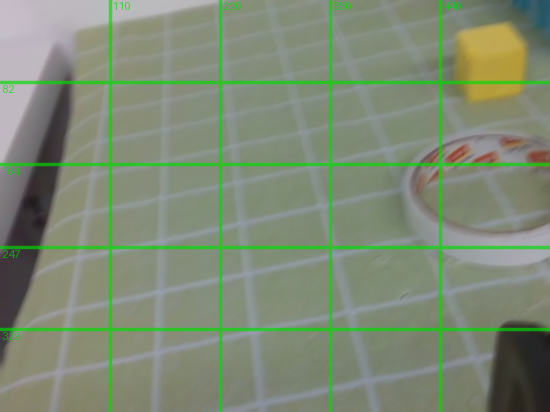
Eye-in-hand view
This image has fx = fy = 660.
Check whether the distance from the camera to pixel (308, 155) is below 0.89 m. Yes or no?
Yes
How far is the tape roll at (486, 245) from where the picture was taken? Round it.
0.33 m
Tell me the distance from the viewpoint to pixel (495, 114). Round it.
0.44 m
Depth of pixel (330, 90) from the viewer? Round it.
0.50 m
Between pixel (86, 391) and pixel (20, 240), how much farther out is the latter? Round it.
0.28 m
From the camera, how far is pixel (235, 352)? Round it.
0.33 m
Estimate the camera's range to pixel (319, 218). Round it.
0.39 m
